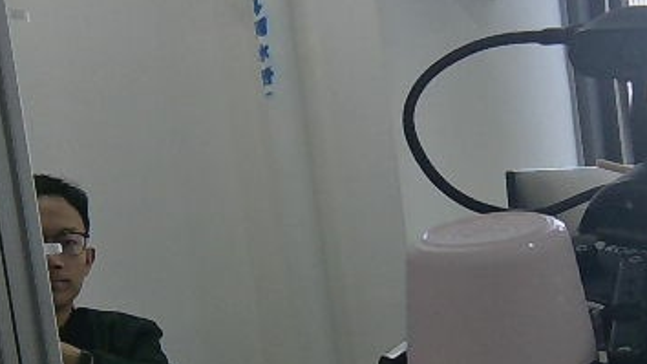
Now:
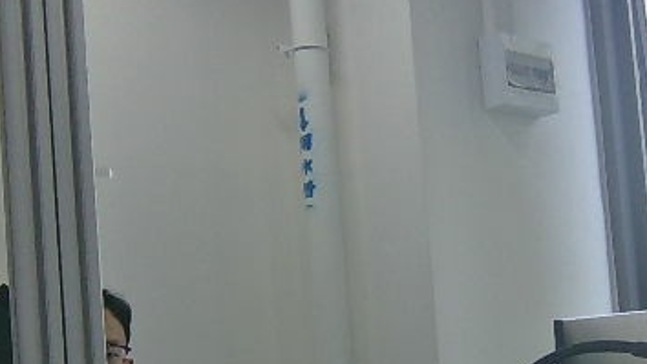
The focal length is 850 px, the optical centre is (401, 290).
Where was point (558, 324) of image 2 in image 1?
[510, 176]
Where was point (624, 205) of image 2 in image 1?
[589, 81]
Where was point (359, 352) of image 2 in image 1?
[327, 240]
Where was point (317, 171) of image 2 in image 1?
[274, 56]
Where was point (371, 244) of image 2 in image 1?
[334, 129]
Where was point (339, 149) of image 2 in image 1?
[295, 32]
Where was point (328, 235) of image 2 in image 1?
[289, 122]
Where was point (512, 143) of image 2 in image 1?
[473, 19]
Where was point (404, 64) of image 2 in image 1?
out of view
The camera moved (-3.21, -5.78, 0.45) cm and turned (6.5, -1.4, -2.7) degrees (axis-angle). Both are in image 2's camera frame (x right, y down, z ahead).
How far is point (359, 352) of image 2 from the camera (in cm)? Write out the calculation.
Same point in image 1: (327, 240)
Lens distortion: small
With the camera's turn undone = (327, 240) rotated by (-6.5, 1.4, 2.7) degrees = (348, 334)
Parallax in y = 334 - 352 = -18 px
Pixels from centre = 334 - 290 = 44 px
Depth = (focal length * move down - pixels from centre * move ahead) / parallax = (850 * (-5.78) - 44 * 0.45) / (-18) = (-4913 - 19.8) / (-18) = -4932.8 / (-18) = 274.0 cm
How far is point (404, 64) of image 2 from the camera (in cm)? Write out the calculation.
Same point in image 1: out of view, so can't triangulate
Depth by eye: about 259.4 cm
